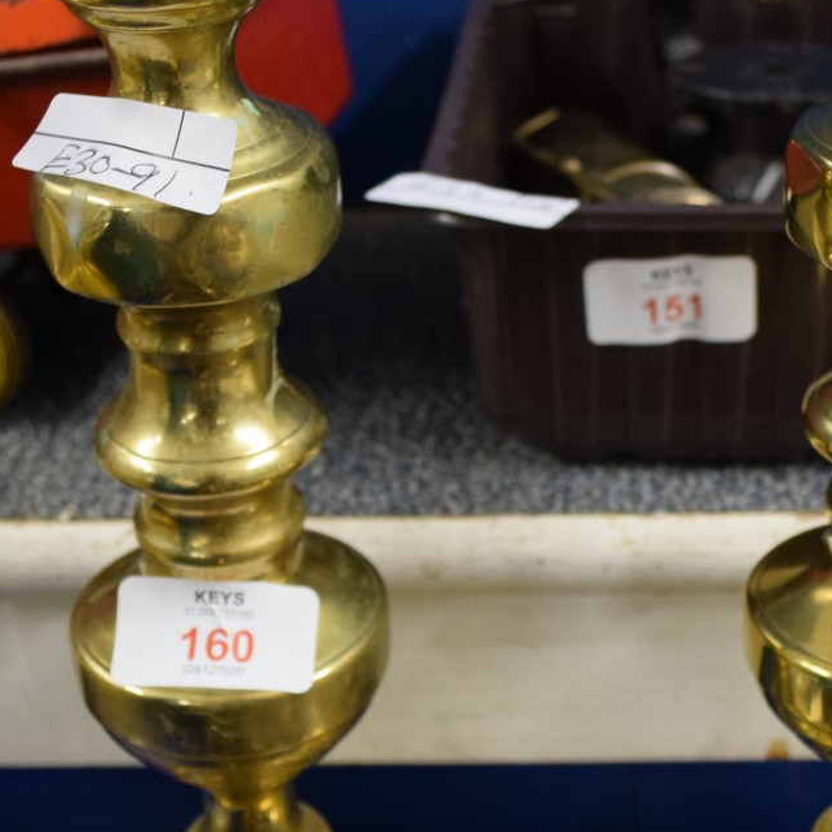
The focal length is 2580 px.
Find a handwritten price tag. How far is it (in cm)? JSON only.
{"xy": [133, 149], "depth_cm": 38.3}
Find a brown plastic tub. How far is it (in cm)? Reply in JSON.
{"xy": [555, 263], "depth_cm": 51.3}
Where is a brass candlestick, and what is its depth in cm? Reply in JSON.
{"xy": [214, 477], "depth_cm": 41.4}
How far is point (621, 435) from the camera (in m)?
0.538
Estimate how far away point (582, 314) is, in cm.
52.0
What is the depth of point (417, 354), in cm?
59.2
